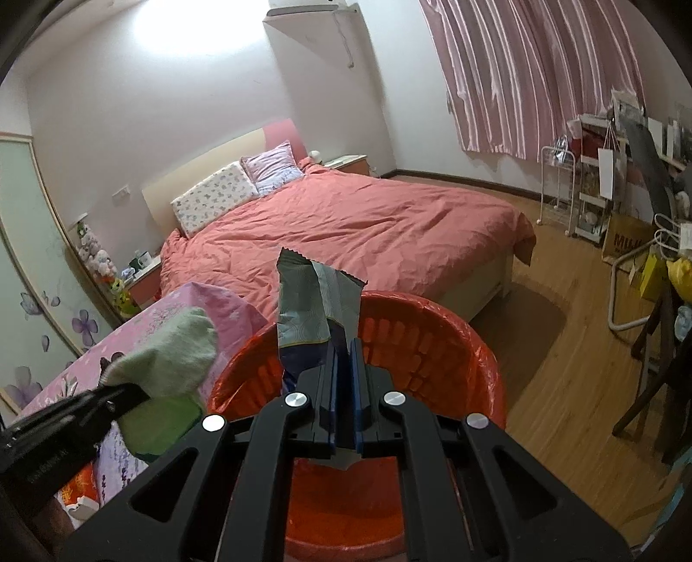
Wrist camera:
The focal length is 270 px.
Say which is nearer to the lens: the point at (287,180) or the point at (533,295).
the point at (533,295)
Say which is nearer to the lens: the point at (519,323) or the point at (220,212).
the point at (519,323)
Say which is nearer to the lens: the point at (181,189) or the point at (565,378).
the point at (565,378)
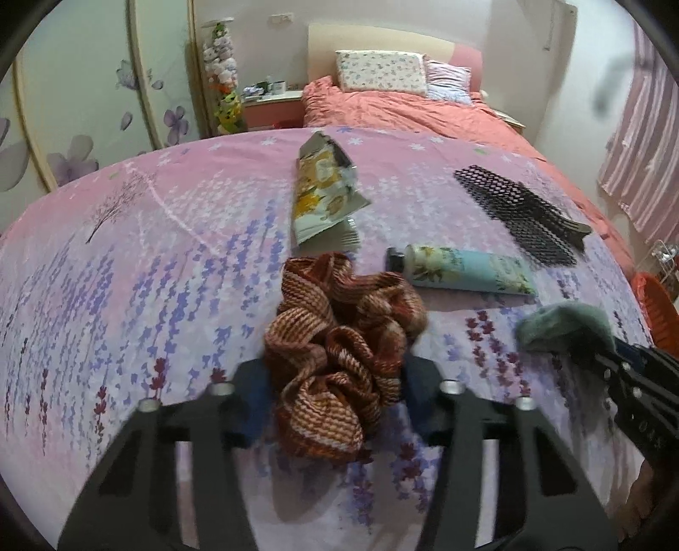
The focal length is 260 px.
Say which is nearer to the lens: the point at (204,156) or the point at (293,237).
the point at (293,237)
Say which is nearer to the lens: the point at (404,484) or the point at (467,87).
the point at (404,484)
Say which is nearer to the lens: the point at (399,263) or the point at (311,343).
the point at (311,343)
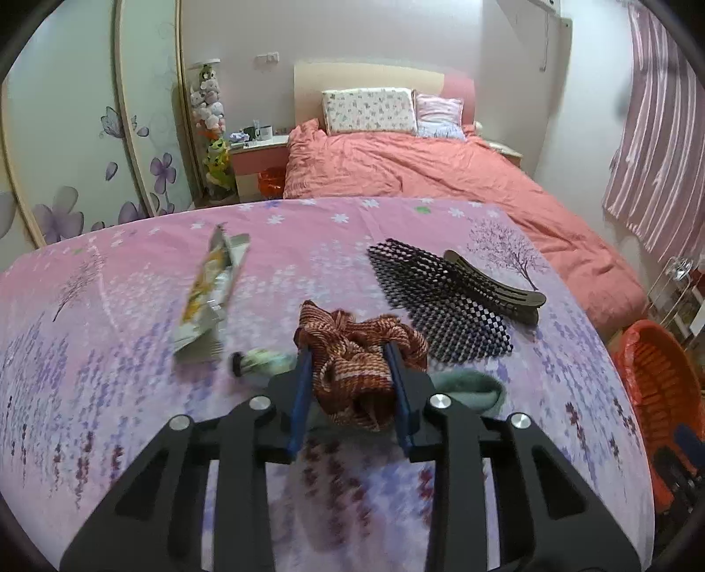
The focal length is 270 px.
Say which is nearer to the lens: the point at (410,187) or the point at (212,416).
the point at (212,416)
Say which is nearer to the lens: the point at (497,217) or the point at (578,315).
the point at (578,315)
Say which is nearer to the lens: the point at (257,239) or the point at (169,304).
the point at (169,304)
